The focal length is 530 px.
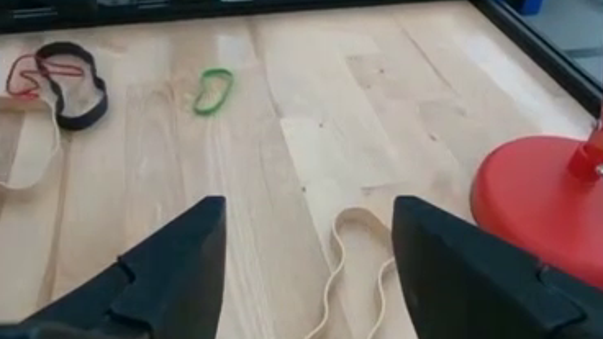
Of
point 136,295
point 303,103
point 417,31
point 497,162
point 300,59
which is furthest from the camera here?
point 417,31

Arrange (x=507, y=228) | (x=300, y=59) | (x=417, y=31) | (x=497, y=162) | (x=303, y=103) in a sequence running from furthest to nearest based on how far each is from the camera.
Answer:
1. (x=417, y=31)
2. (x=300, y=59)
3. (x=303, y=103)
4. (x=497, y=162)
5. (x=507, y=228)

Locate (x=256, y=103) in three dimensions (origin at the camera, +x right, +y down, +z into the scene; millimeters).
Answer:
(-44, -63, 504)

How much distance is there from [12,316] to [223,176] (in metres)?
0.18

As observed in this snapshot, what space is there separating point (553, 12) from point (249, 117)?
243.9 cm

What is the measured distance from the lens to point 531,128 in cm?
50.5

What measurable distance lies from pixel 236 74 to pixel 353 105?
0.409 feet

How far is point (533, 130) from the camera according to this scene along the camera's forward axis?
503 mm

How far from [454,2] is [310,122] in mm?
323

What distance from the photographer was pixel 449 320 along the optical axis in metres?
0.09

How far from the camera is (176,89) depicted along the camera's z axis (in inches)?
20.23

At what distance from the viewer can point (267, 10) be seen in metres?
0.63

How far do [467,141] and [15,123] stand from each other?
0.41 metres

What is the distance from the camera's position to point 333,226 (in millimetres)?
395

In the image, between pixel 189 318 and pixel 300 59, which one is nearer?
pixel 189 318

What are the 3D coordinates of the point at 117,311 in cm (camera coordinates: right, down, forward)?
(-2.1, 1.6, 6.0)

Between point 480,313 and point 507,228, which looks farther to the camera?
point 507,228

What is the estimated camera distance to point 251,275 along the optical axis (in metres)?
0.36

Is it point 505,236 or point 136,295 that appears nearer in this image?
point 136,295

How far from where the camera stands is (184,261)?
2.94 inches

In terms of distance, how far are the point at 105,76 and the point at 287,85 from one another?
18.7cm

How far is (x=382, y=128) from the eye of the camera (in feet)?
1.61

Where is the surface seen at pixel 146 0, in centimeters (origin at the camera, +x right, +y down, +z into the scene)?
(-18.5, -20.1, 60.5)
